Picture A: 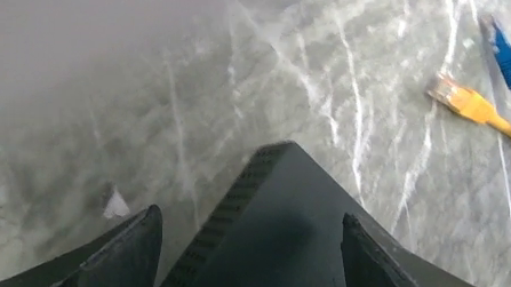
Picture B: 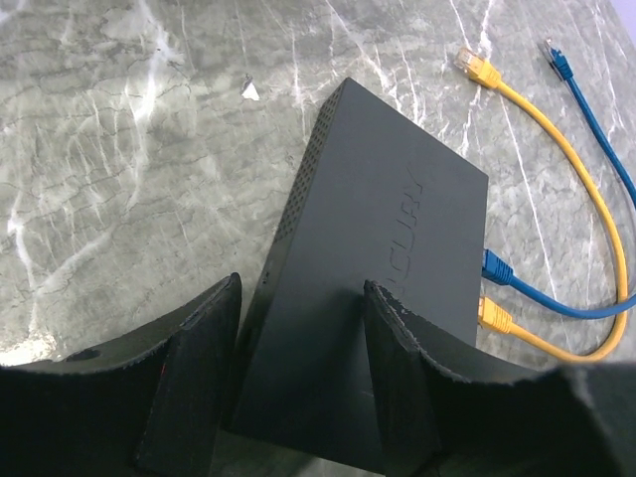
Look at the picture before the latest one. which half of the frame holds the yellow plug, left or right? Right.
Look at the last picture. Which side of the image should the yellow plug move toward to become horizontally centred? Left.
